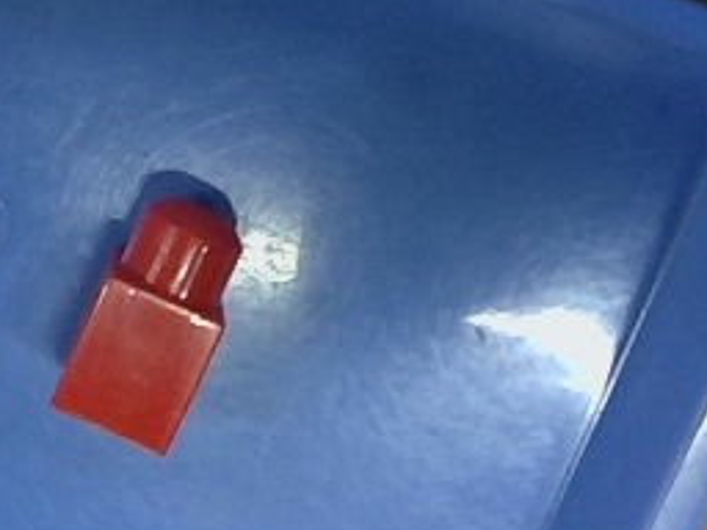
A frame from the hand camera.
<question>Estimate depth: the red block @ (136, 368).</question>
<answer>Approximately 31.3 centimetres.</answer>
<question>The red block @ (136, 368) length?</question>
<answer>Approximately 6.0 centimetres.</answer>
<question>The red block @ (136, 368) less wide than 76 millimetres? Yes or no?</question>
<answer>Yes.</answer>
